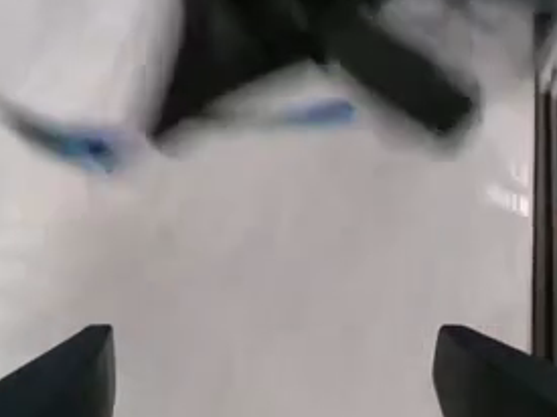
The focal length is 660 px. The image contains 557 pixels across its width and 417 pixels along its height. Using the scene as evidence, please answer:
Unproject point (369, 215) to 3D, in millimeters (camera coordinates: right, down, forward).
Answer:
(62, 6, 470)

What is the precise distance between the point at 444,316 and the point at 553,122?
27.1 centimetres

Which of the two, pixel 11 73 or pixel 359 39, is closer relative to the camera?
pixel 359 39

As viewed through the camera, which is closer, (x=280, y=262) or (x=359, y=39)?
(x=359, y=39)

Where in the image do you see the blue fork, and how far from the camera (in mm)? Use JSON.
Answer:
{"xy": [67, 142], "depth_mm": 397}

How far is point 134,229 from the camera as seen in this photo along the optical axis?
38.2cm

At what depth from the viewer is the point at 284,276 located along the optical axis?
16.02 inches

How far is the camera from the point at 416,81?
0.773 ft

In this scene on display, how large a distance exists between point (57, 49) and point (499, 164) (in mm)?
358

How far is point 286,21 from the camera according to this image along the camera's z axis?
0.235 meters

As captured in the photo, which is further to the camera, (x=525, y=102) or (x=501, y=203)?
(x=525, y=102)

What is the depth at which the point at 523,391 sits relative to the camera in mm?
83

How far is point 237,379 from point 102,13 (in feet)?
0.928

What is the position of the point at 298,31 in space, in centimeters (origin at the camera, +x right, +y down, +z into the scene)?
(0.6, -6.2, 23.4)

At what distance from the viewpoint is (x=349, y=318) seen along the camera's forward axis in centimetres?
40.9

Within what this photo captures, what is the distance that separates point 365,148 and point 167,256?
0.198 m

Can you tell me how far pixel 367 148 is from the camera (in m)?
0.512

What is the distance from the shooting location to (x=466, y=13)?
26.03 inches
